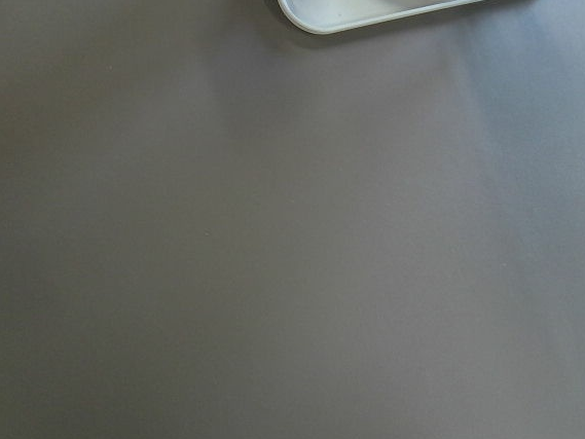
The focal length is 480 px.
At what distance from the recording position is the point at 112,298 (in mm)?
324

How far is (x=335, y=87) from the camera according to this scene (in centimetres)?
38.7

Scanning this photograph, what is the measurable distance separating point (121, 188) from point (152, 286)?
0.234 ft

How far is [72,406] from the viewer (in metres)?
0.31

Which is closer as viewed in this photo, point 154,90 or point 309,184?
point 154,90

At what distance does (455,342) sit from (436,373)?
0.099 feet

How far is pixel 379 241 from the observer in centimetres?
38.3

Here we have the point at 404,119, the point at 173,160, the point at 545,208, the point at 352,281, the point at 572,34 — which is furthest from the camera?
the point at 572,34

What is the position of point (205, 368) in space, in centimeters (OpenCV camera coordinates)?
(-6.1, 10.4, 33.5)

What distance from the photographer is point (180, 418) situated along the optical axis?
327mm

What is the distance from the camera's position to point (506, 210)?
16.50 inches

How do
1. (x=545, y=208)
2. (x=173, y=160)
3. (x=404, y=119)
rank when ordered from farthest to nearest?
(x=545, y=208), (x=404, y=119), (x=173, y=160)

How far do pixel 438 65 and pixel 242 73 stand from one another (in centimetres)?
17.5

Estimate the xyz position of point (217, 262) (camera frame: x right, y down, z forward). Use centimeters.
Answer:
(-5.4, 3.1, 34.5)

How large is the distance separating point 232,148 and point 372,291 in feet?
0.51

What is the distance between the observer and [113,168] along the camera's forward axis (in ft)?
1.09

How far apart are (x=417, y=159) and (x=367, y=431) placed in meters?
0.22

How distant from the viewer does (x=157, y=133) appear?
0.34 metres

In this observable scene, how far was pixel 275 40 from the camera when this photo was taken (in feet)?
1.24

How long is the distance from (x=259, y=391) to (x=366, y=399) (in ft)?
0.27

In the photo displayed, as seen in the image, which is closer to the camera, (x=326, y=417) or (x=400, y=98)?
(x=326, y=417)

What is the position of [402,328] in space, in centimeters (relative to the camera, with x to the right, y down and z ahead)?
(8.7, 8.6, 37.9)
